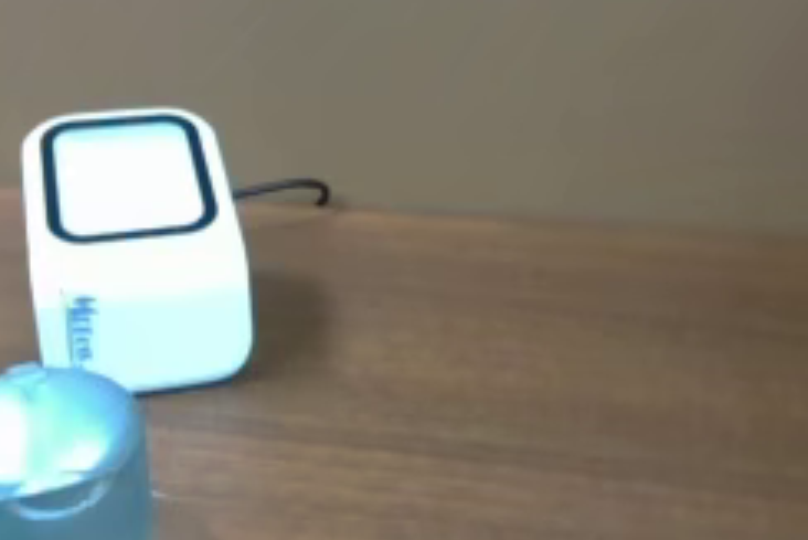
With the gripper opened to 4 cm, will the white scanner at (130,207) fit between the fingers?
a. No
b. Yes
a
